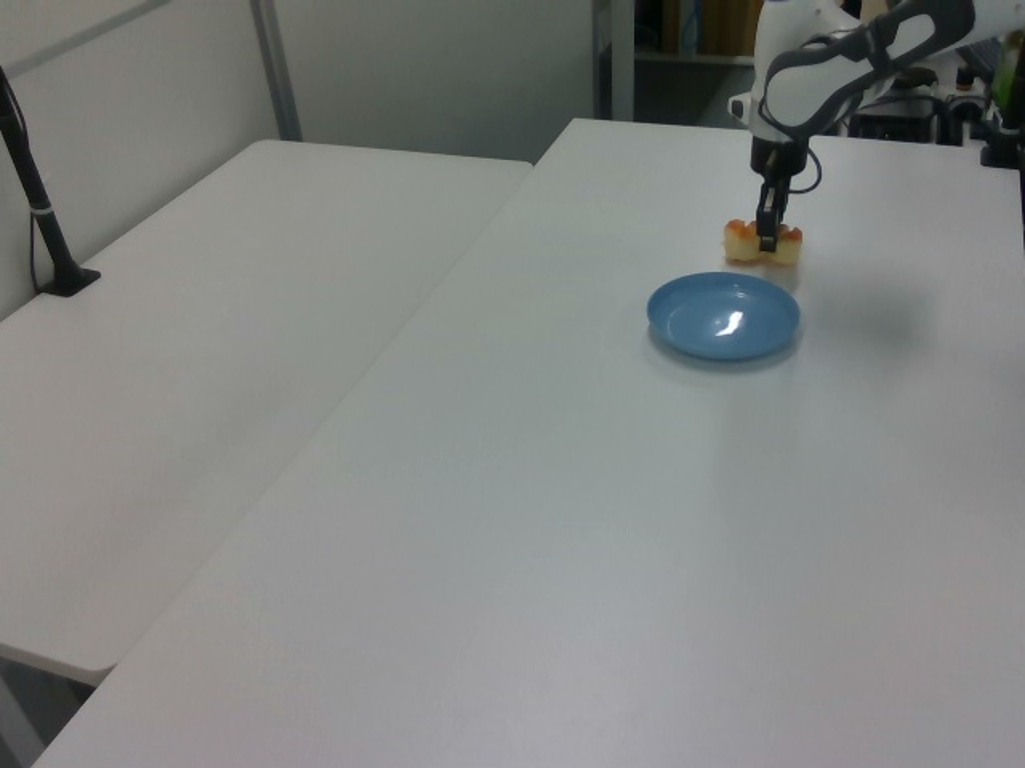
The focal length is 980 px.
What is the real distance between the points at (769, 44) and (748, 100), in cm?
9.8
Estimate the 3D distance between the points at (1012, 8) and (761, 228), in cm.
44.4
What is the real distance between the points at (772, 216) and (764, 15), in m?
0.260
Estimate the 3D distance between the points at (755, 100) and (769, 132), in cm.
4.6
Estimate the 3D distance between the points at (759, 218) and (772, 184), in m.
0.047
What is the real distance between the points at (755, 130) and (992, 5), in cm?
35.7
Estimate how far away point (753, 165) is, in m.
1.329
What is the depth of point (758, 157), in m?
1.313
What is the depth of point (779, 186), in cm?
131.9
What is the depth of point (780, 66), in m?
1.128
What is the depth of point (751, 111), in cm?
128.5
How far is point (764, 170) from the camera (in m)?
1.314
